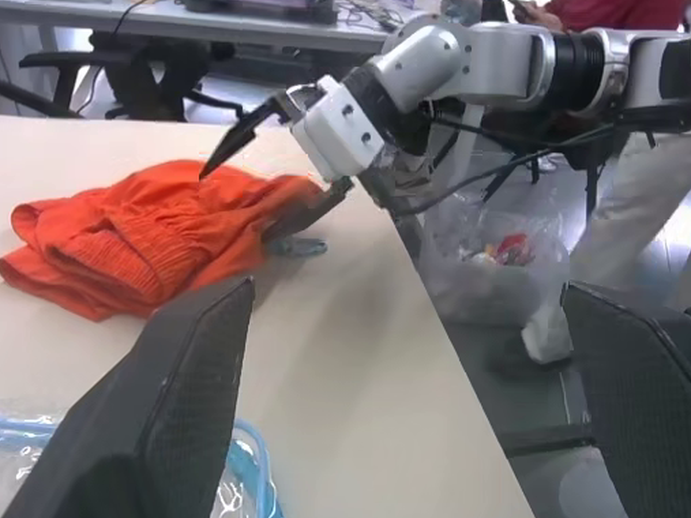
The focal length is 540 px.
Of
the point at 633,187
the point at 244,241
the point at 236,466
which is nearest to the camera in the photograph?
the point at 236,466

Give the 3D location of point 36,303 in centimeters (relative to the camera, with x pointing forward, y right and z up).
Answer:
(39.4, -22.3, -3.2)

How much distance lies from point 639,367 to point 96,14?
123.7 centimetres

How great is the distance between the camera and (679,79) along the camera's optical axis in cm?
36.3

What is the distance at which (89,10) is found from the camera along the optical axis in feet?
3.509

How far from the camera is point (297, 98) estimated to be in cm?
37.7

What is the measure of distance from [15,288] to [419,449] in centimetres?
31.6

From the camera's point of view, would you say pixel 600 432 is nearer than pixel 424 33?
Yes

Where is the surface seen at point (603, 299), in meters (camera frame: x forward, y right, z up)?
(0.088, 0.044, -0.007)

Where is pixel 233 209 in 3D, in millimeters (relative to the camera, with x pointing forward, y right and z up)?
(438, -90, 40)

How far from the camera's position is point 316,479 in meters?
0.297

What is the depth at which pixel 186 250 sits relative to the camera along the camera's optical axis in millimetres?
388

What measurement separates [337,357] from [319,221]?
0.173m

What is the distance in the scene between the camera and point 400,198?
41.5 centimetres

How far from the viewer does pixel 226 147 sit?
0.424 meters

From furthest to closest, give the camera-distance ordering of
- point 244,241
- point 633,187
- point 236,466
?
1. point 633,187
2. point 244,241
3. point 236,466

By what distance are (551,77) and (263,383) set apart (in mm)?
292

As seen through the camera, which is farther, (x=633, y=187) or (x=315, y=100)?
(x=633, y=187)

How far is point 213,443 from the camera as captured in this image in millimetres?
79

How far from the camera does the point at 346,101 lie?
0.348m

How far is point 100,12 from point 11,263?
859mm

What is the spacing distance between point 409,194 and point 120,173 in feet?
1.038

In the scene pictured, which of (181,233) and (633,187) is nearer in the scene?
(181,233)
